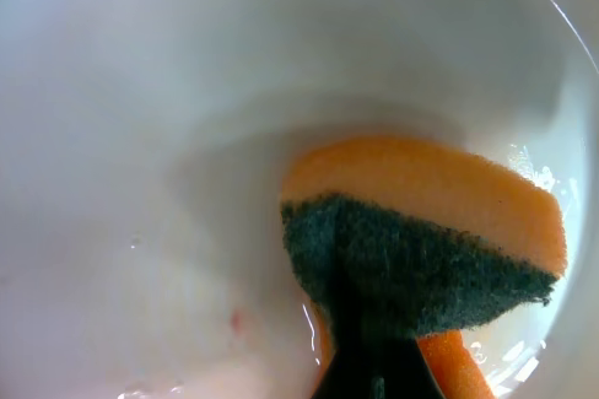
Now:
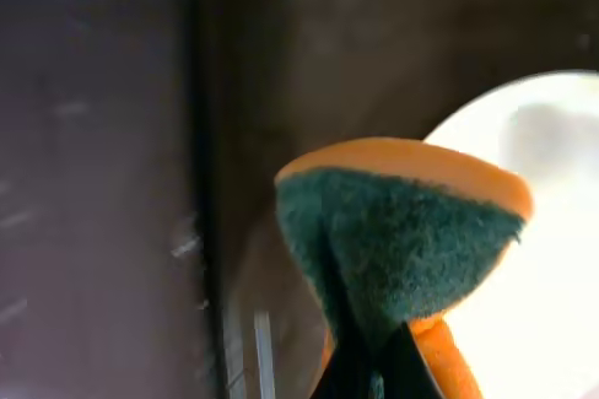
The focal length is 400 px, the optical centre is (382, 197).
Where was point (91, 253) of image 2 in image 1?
out of view
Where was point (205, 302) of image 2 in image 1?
out of view
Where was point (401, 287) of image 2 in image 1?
moved
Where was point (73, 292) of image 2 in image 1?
out of view
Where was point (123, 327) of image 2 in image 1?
out of view
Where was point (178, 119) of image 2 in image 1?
out of view
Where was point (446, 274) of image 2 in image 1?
moved
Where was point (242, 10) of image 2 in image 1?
out of view
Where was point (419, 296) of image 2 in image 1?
moved
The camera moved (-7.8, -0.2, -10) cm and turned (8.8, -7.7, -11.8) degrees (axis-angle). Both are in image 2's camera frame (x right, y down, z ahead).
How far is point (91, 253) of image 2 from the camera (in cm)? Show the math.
In image 1: out of view, so can't triangulate
Estimated depth ≈ 15.7 cm
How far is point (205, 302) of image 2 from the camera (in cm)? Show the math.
In image 1: out of view, so can't triangulate
Estimated depth ≈ 16.8 cm
